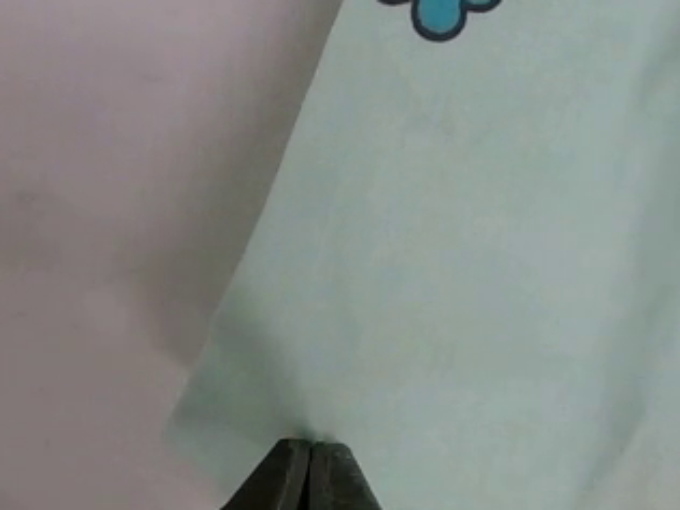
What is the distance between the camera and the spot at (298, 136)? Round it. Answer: 7 inches
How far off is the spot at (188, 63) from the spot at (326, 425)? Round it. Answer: 3 inches
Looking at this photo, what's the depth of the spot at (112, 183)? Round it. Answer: 7 inches
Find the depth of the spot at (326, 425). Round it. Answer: 7 inches
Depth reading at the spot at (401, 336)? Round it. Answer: 7 inches
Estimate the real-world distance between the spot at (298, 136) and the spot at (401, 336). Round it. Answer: 2 inches
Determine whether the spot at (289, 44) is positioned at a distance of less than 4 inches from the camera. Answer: nope
